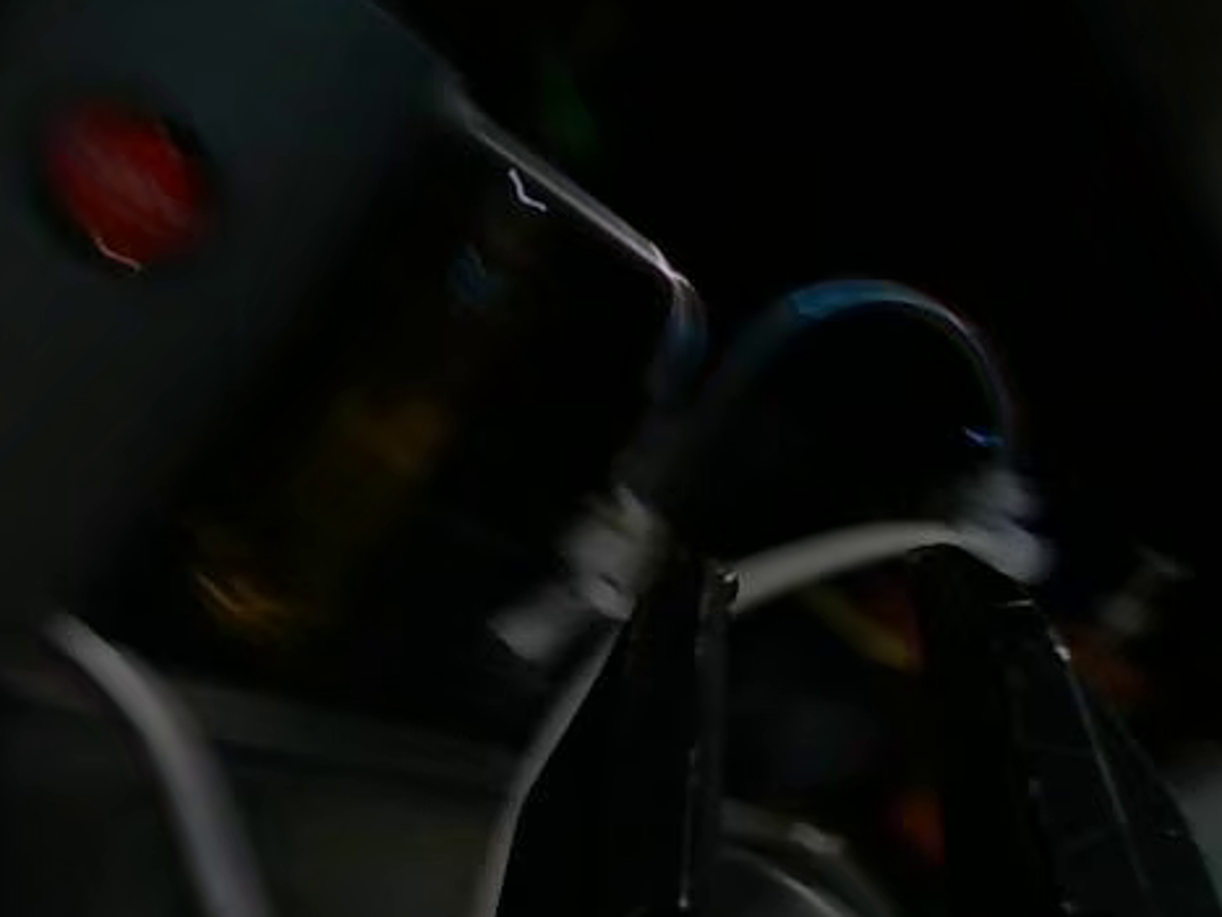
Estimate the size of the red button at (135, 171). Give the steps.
Physical span ≈ 3.5 cm
Edges: (76, 224), (174, 137)
Apparent span = √((174 − 76)² + (224 − 137)²) = 131 px
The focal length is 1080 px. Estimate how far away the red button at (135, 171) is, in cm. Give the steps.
Depth = focal length × physical span ÷ apparent span = 1080 × 3.5 ÷ 131 = 28.9 cm
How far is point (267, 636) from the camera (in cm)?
47.0
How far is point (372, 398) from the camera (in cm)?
45.6
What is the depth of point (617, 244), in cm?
35.0
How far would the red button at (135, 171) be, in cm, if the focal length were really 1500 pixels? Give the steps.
Depth = focal length × physical span ÷ apparent span = 1500 × 3.5 ÷ 131 = 40.1 cm
